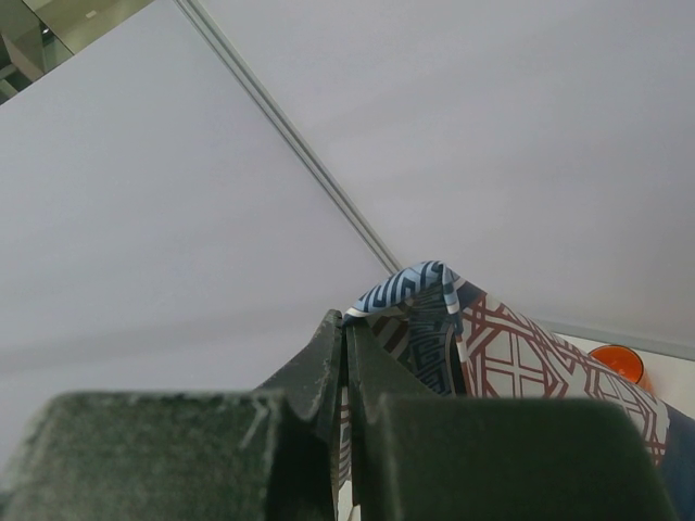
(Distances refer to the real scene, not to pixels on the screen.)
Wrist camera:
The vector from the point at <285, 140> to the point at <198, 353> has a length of 507 mm.
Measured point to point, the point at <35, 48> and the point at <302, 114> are 3082 mm apart.
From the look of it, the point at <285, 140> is 962 mm from the camera.
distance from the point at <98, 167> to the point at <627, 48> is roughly 823 mm
